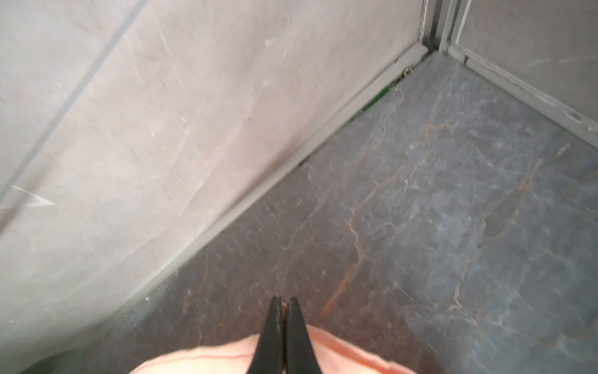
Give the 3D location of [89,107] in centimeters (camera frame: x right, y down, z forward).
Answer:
(-15.4, -5.8, 16.4)

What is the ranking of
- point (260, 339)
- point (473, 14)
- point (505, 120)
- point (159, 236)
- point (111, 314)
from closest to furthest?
point (260, 339) → point (505, 120) → point (473, 14) → point (159, 236) → point (111, 314)

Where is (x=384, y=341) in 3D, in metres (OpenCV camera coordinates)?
(0.102, 0.152, 0.219)

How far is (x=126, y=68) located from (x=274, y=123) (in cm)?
15.3

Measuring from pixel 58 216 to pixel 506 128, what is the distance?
0.47 metres

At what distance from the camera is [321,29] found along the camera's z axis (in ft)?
0.69

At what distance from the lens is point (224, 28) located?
168mm

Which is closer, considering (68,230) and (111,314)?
(68,230)

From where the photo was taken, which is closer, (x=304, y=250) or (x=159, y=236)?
(x=304, y=250)

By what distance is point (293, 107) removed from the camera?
26.5 cm

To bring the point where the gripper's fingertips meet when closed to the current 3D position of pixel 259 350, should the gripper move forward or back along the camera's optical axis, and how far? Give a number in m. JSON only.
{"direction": "back", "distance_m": 0.034}

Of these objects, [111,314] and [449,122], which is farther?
[111,314]

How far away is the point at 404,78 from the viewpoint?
27.5 centimetres

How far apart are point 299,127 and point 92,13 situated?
21.8cm

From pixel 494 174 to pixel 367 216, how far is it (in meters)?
0.13

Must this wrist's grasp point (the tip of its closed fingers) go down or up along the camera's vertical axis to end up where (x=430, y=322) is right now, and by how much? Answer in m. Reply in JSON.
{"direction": "down", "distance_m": 0.075}

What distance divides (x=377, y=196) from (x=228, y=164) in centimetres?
19.5

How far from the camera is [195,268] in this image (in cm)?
34.9

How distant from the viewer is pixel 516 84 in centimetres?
22.5

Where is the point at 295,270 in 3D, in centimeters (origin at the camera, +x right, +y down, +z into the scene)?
(1.1, 10.4, 27.6)

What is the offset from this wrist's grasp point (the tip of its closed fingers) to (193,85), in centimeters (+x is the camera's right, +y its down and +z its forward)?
(-8.3, -13.6, 9.5)

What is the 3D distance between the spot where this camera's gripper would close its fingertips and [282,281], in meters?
0.20

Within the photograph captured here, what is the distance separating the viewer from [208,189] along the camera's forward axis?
0.985 ft

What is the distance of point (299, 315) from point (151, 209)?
10.49 inches

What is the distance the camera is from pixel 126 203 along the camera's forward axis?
9.77 inches

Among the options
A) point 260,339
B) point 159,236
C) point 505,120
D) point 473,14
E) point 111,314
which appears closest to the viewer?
point 260,339

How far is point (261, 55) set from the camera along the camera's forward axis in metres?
0.20
